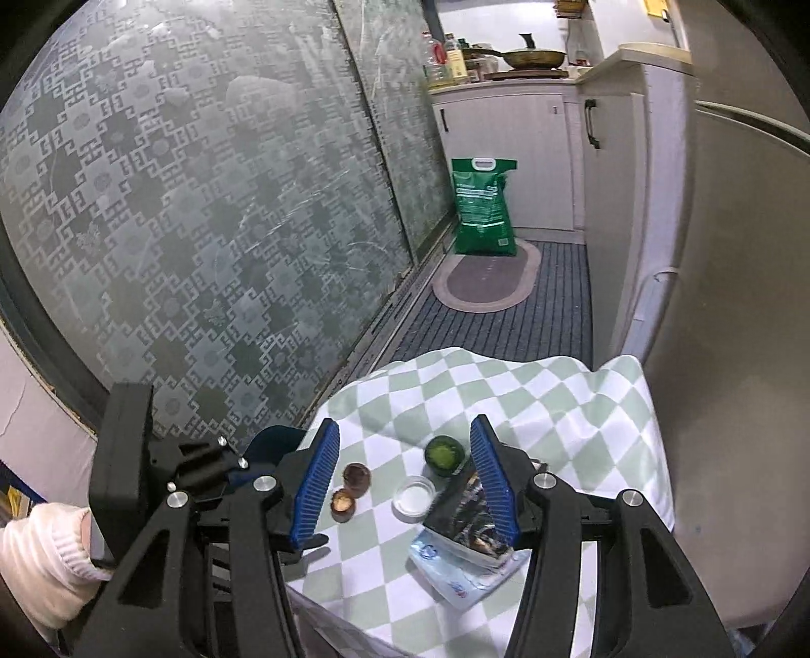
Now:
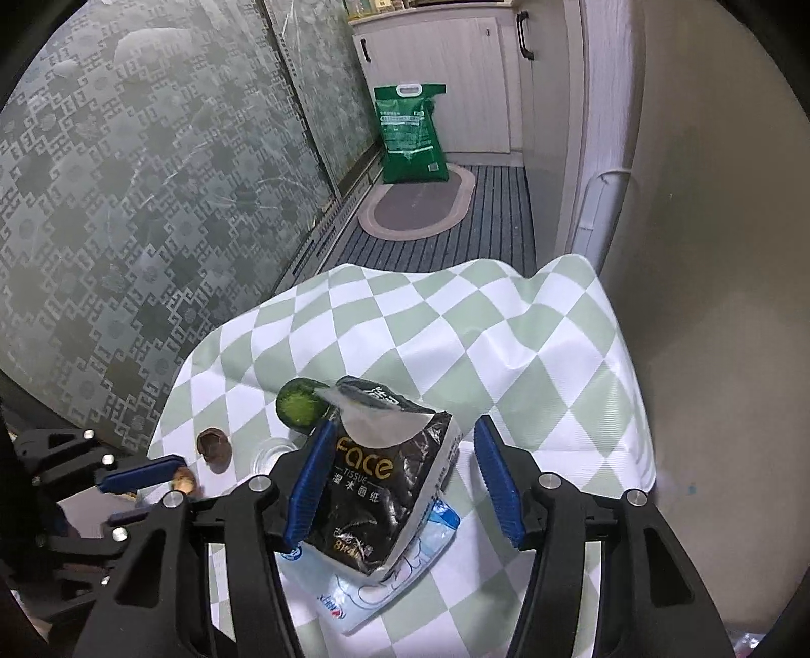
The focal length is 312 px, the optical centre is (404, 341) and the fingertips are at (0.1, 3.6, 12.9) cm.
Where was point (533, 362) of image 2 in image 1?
[596, 435]
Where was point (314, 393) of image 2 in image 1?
[454, 447]
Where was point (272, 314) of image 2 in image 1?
[402, 382]
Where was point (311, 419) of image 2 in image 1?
[451, 464]
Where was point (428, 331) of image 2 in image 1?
[529, 410]
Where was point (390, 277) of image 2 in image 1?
[493, 363]
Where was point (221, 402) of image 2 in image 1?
[360, 446]
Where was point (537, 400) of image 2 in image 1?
[597, 459]
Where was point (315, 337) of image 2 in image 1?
[446, 407]
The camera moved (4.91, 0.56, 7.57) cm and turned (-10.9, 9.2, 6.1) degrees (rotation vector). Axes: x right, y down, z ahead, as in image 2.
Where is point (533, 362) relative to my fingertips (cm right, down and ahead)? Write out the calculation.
Same point in image 1: (596, 435)
Lens distortion: too large to triangulate
Depth: about 13.5 cm
Right of the camera: about 6.0 cm
Down from the camera: about 1.0 cm
From the fingertips = (right, down, depth) - fingertips = (6.0, 1.0, 13.5) - (0.1, 3.6, 12.9) = (5.9, -2.6, 0.6) cm
Between the fingers? no
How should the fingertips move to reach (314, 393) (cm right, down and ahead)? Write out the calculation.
Same point in image 1: (454, 447)
Lens distortion: too large to triangulate
Depth: about 14.0 cm
Right of the camera: about -4.2 cm
Down from the camera: about 2.4 cm
From the fingertips = (right, down, depth) - fingertips = (-4.2, 2.4, 14.0) - (0.1, 3.6, 12.9) = (-4.3, -1.2, 1.1) cm
Between the fingers? maybe
